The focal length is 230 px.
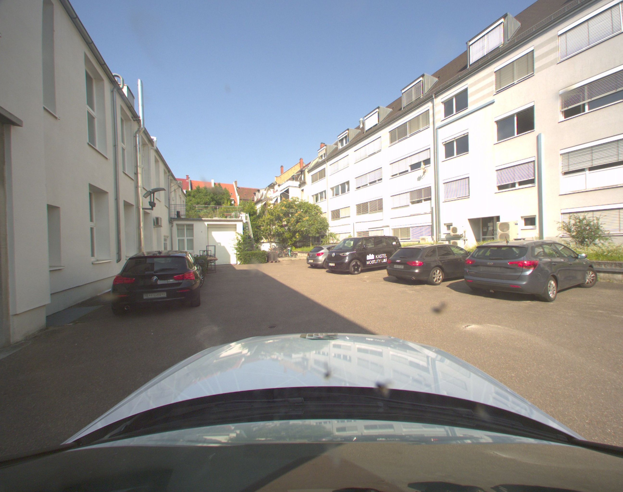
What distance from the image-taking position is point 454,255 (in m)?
8.68

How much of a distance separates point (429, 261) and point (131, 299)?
8.45 meters

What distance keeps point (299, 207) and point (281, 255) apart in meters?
8.86

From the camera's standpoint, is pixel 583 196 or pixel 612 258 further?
pixel 583 196

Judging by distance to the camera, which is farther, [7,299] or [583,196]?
[583,196]

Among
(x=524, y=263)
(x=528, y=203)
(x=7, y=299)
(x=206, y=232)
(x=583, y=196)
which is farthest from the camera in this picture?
(x=206, y=232)

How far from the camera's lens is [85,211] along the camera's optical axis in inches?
268

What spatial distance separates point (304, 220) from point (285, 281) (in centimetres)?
1933

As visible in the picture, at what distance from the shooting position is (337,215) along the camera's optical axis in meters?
30.1

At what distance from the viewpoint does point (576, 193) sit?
1173 centimetres

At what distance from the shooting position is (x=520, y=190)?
13675 mm

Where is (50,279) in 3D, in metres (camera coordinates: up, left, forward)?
(-0.64, 5.00, 4.40)

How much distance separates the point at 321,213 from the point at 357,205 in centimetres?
597

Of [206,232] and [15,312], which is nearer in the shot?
[15,312]

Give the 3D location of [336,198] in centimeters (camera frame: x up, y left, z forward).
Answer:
(587, -262, 3024)

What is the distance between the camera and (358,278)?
34.0 feet

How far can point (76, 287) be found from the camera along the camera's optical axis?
6.27m

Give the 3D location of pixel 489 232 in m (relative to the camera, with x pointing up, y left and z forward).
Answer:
(0.92, -13.18, 17.71)

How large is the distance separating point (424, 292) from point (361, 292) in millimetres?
1901

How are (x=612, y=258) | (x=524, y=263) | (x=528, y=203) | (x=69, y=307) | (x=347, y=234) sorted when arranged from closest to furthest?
1. (x=524, y=263)
2. (x=69, y=307)
3. (x=612, y=258)
4. (x=528, y=203)
5. (x=347, y=234)

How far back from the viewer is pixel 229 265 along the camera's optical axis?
18.2 metres

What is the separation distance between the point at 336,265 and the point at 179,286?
25.0 ft

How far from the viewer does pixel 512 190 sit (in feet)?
45.9
